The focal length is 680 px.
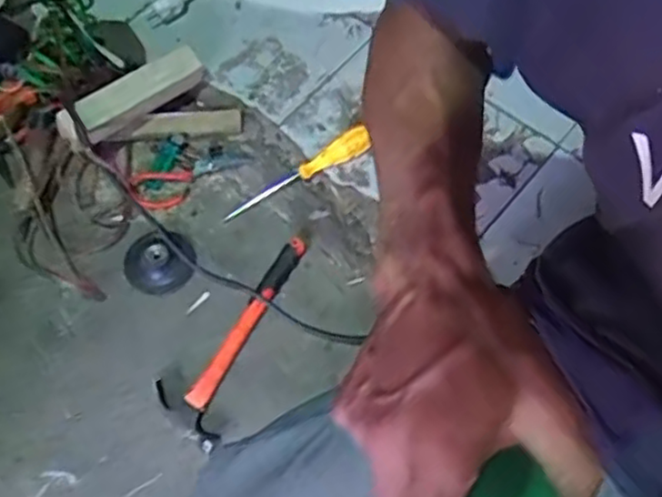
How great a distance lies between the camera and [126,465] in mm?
727

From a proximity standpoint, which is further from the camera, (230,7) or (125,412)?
(230,7)

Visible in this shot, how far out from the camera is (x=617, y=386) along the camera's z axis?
0.450 meters

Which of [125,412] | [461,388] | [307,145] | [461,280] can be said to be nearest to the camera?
[461,388]

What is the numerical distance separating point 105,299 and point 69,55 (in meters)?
0.363

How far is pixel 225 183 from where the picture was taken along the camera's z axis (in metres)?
0.880

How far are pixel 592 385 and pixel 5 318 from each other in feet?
2.136

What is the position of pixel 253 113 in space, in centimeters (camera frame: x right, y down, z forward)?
(-10.5, -18.3, 91.5)

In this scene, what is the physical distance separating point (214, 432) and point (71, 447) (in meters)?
0.159

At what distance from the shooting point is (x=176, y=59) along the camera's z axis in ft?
2.905

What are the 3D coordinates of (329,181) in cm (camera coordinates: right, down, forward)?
(-0.2, -8.6, 86.6)

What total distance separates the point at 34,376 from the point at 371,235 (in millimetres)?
426

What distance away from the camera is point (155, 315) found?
79.8cm

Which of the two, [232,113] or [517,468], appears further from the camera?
[232,113]

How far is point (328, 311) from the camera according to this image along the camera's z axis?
31.36 inches

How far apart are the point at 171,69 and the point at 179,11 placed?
175 millimetres

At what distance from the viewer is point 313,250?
0.832 m

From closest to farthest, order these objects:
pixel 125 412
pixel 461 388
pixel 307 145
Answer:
pixel 461 388
pixel 125 412
pixel 307 145

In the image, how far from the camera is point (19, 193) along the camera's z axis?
0.841m

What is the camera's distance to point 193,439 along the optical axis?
2.357ft

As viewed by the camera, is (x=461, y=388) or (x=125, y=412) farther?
(x=125, y=412)

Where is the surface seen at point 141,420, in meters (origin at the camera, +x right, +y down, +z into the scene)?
(-0.210, 0.191, 0.747)

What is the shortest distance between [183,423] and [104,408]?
10.4 cm
